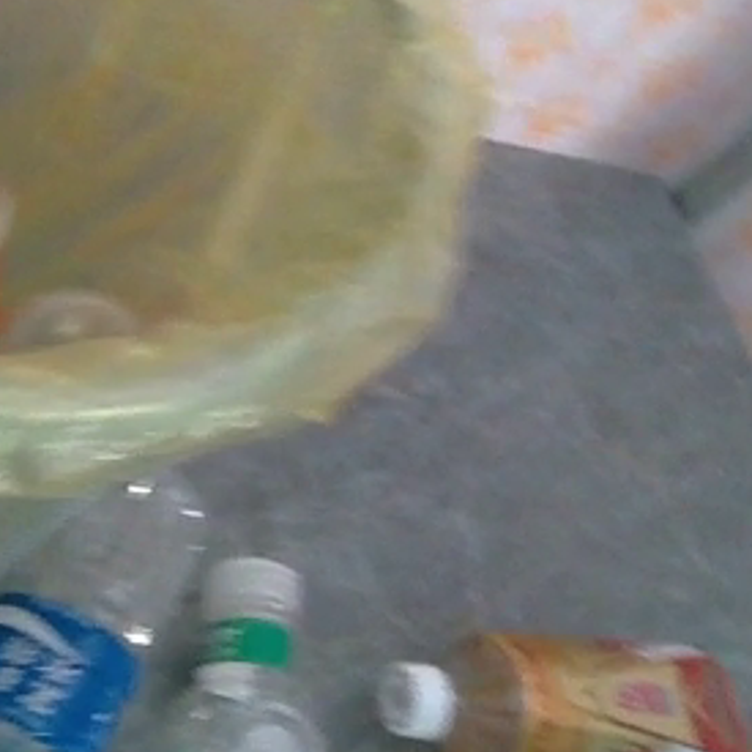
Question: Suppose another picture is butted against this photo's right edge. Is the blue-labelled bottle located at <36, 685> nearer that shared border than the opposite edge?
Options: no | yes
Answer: no

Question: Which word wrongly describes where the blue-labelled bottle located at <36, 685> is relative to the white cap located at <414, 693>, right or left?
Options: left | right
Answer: right

